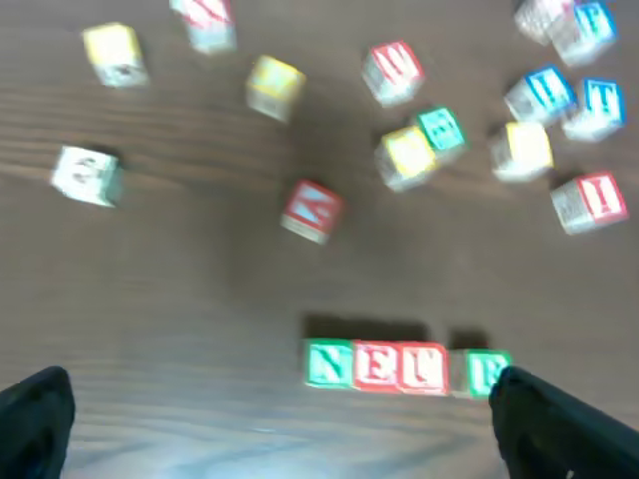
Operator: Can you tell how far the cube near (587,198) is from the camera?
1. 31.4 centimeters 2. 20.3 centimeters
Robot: 1
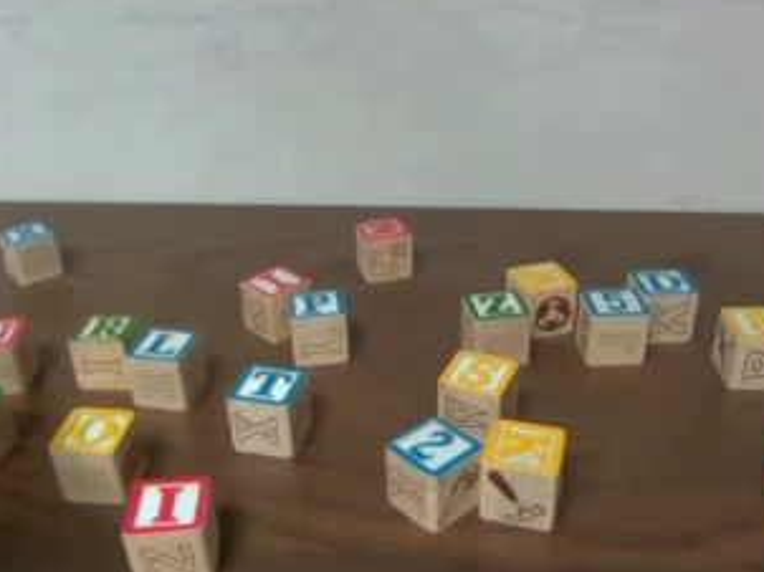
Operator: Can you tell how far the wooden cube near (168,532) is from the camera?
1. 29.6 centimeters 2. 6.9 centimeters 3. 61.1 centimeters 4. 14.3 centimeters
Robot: 1
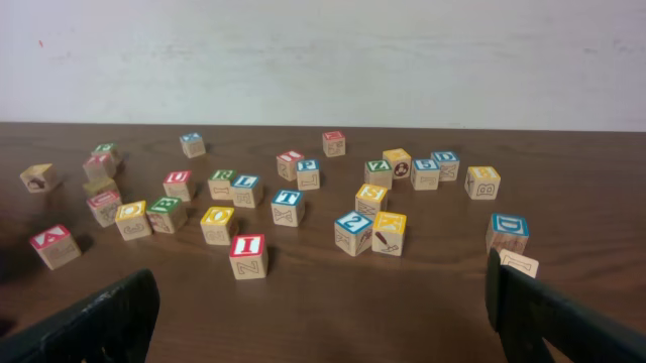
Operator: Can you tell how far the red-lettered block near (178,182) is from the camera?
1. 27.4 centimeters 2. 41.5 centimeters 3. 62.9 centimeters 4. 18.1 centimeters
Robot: 2
